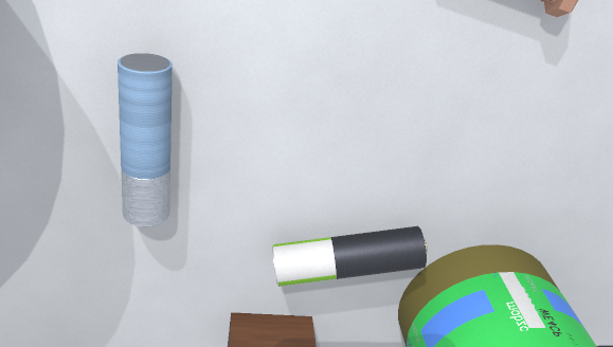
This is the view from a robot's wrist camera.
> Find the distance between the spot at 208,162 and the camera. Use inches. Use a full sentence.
The distance from the camera to the spot at 208,162 is 7.2 inches.
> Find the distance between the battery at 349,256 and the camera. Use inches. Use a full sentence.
The distance from the camera to the battery at 349,256 is 7.5 inches.
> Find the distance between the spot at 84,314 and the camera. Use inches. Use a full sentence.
The distance from the camera to the spot at 84,314 is 8.3 inches.
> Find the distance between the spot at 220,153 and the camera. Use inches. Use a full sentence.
The distance from the camera to the spot at 220,153 is 7.1 inches.
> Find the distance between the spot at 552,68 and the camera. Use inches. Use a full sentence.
The distance from the camera to the spot at 552,68 is 6.9 inches.
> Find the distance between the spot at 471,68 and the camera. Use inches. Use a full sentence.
The distance from the camera to the spot at 471,68 is 6.9 inches.
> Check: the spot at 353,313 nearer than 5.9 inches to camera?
No
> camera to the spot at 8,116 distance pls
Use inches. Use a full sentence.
The distance from the camera to the spot at 8,116 comes out to 6.6 inches.
